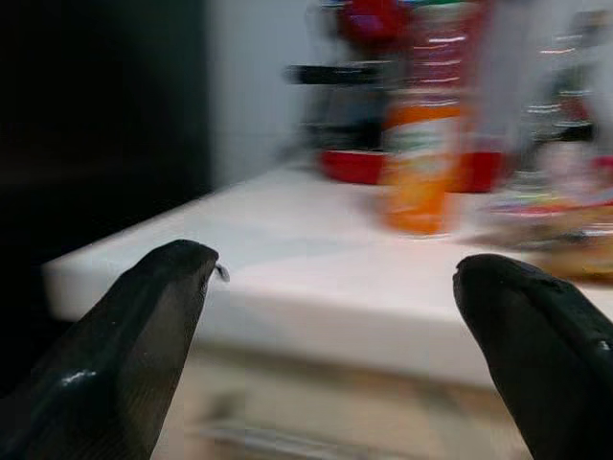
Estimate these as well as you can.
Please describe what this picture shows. The picture is a blurred view, framed by two dark gripper fingers, of a white counter holding an orange bottle, a red and black object and various other items.
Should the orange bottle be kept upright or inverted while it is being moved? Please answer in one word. Upright
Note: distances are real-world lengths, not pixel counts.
What's the as-the-crow-flies distance from the point at (455, 26) to the point at (490, 283)? 23.1 centimeters
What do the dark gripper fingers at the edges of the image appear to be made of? Black rubber or plastic
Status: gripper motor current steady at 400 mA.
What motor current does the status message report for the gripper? The reported gripper motor current is 400 mA.
